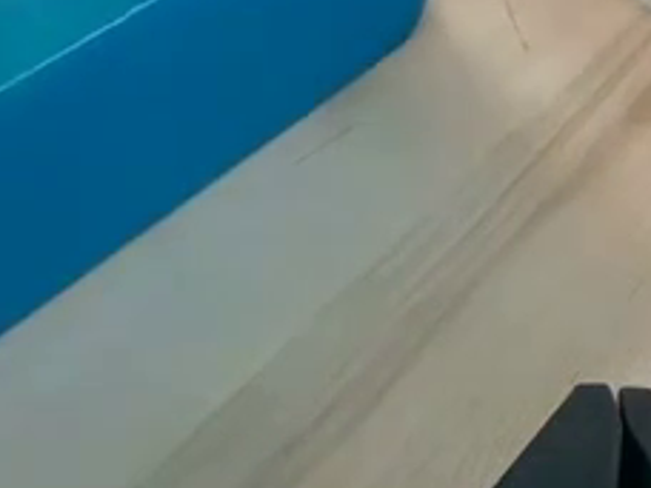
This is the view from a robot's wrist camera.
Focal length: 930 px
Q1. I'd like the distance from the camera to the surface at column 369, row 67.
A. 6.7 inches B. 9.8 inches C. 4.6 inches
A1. B

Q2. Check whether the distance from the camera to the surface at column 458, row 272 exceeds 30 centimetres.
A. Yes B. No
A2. B

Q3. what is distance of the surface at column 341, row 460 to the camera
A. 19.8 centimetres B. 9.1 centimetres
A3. A

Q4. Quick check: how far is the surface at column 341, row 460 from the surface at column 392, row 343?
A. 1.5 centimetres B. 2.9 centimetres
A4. B

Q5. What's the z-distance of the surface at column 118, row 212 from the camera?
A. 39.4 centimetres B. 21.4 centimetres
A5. B

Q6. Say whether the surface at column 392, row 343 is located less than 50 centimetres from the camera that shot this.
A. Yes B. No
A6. A

